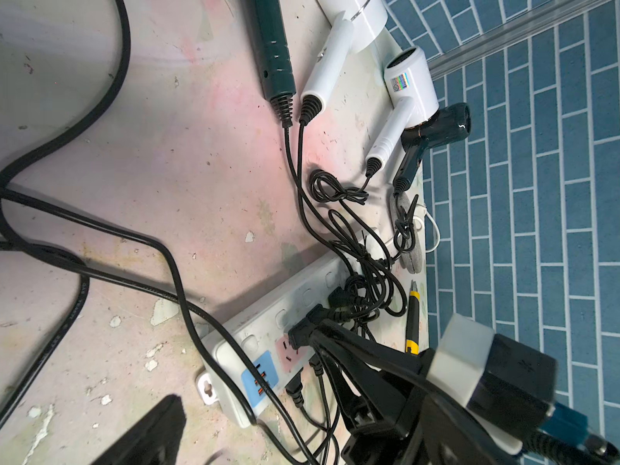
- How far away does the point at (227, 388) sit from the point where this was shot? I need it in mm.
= 197
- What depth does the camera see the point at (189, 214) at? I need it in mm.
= 217
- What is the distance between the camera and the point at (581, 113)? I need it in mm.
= 537
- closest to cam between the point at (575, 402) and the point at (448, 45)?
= point at (575, 402)
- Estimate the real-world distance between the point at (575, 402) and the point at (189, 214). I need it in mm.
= 792
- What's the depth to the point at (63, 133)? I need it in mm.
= 162
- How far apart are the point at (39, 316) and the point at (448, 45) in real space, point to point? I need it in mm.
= 829
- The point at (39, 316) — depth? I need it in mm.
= 145
